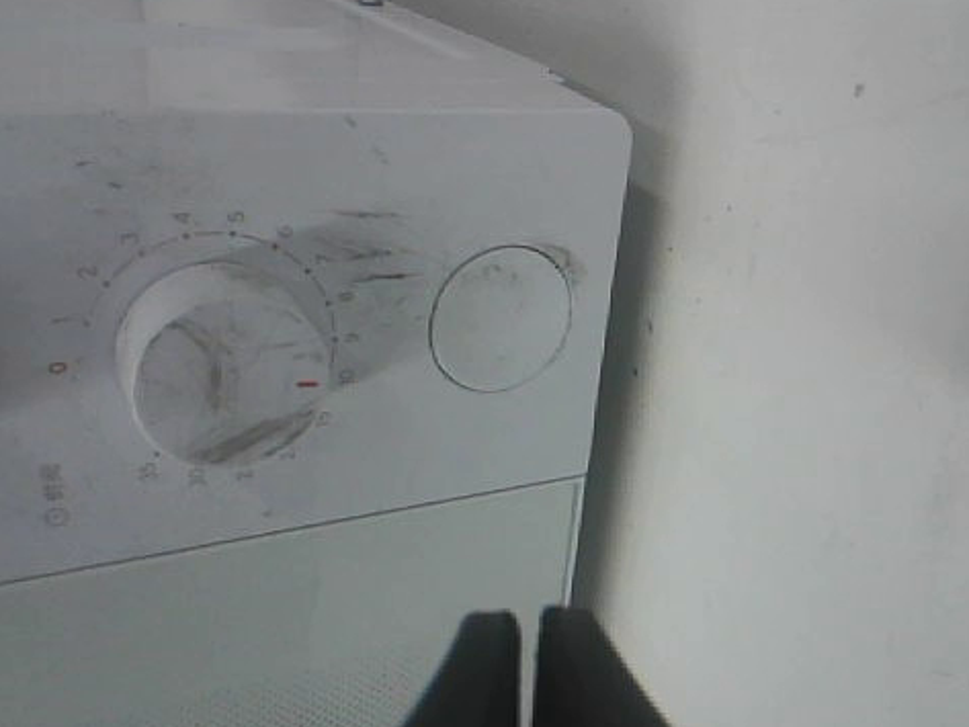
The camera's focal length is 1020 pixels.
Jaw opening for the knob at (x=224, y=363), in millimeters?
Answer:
38 millimeters.
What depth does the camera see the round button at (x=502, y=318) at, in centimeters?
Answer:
23.1 centimeters.
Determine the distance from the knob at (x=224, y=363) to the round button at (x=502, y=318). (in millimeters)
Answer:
67 millimeters.
